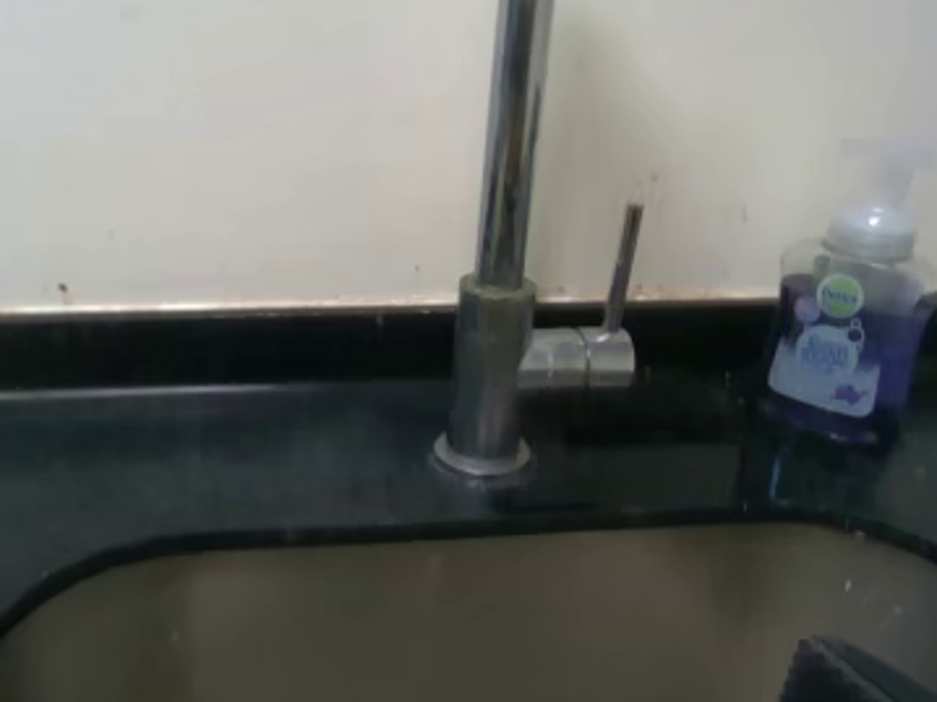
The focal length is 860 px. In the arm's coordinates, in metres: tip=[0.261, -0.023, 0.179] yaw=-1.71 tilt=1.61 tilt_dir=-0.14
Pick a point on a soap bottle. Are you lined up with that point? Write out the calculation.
Soap bottle: pixel (854, 304)
Going straight down, the gripper lands: below the picture
Gap right in the picture ~ 0.252 m
Gap up in the picture ~ 0.348 m
Picture right, in the arm's axes = (cos(yaw), sin(yaw)) = (cos(-1.71), sin(-1.71)) = (-0.139, -0.990)
Picture up, in the arm's axes = (-sin(yaw), cos(yaw)) = (0.990, -0.139)
Move = gap right * picture right + gap up * picture up = 0.252 * (-0.139, -0.990) + 0.348 * (0.990, -0.139) = (0.309, -0.298) m
Goal = tip + move = (0.261, -0.023) + (0.309, -0.298) = (0.570, -0.321) m
Distance to move = sqrt(0.309**2 + (-0.298)**2) = 0.429 m
Lined up (within 0.02 m)? 0.429 >= 0.02, so no
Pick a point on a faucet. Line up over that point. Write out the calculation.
Faucet: pixel (515, 176)
Going straight down, the gripper lands: below the picture
Gap right in the picture ~ 0.061 m
Gap up in the picture ~ 0.306 m
Picture right, in the arm's axes = (cos(yaw), sin(yaw)) = (cos(-1.71), sin(-1.71)) = (-0.139, -0.990)
Picture up, in the arm's axes = (-sin(yaw), cos(yaw)) = (0.990, -0.139)
Move = gap right * picture right + gap up * picture up = 0.061 * (-0.139, -0.990) + 0.306 * (0.990, -0.139) = (0.294, -0.103) m
Goal = tip + move = (0.261, -0.023) + (0.294, -0.103) = (0.555, -0.126) m
Distance to move = sqrt(0.294**2 + (-0.103)**2) = 0.312 m
Lined up before the move (within 0.02 m)? 0.312 >= 0.02, so no
